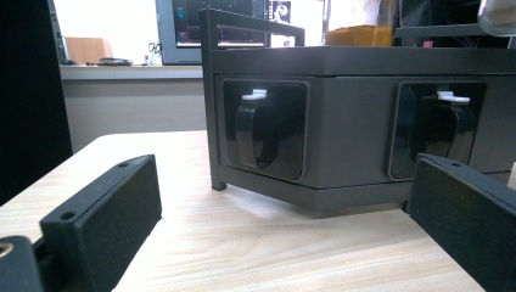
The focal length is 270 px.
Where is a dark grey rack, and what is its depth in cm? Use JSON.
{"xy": [365, 140], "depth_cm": 26.5}
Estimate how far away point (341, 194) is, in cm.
27.4
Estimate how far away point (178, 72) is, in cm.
148.7
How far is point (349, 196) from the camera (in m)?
0.277
